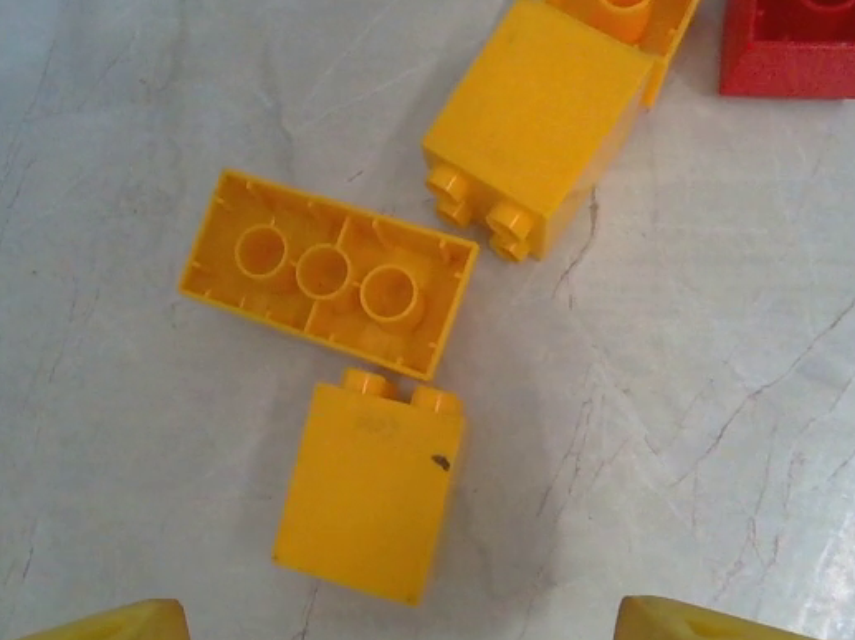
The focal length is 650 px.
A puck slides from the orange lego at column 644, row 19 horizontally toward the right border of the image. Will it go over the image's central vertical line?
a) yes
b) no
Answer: b) no
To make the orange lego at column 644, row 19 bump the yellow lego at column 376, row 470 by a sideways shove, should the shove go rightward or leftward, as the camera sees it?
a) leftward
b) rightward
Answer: a) leftward
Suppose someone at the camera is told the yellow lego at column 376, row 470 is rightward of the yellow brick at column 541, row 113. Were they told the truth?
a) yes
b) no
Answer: b) no
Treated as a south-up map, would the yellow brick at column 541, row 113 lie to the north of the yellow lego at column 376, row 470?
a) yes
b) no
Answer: b) no
